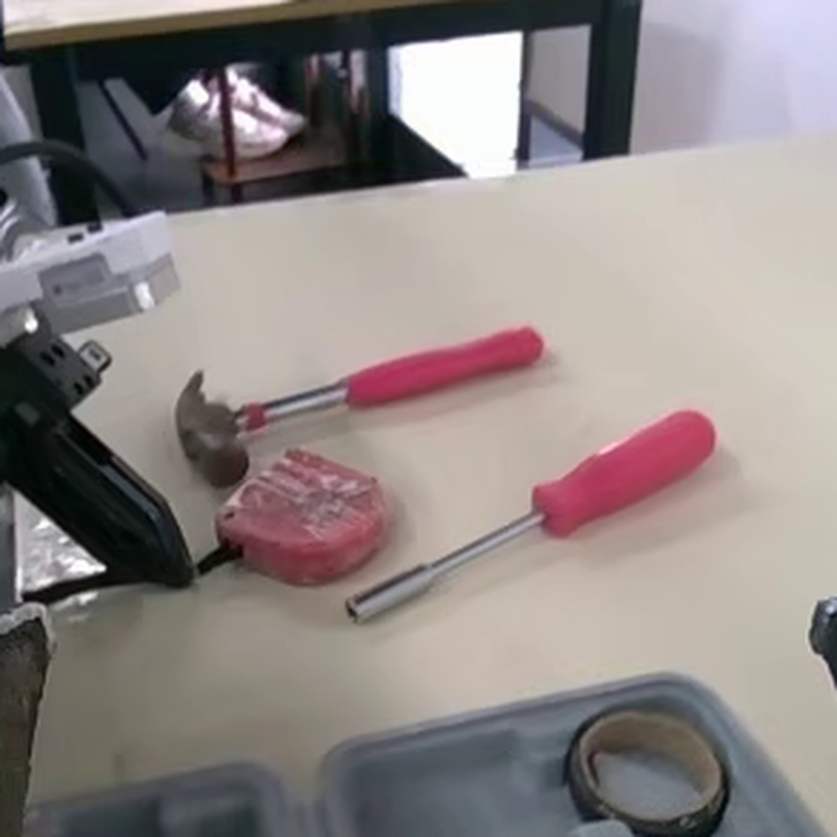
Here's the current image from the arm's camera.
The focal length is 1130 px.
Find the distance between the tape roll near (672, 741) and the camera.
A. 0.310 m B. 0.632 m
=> A
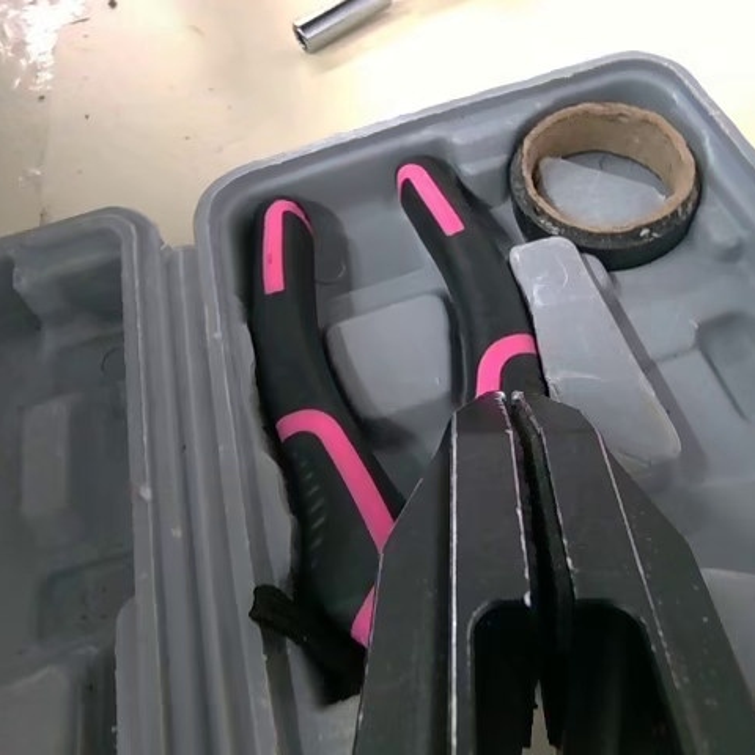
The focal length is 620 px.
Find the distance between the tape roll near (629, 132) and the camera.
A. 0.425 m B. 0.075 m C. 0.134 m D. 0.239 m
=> C
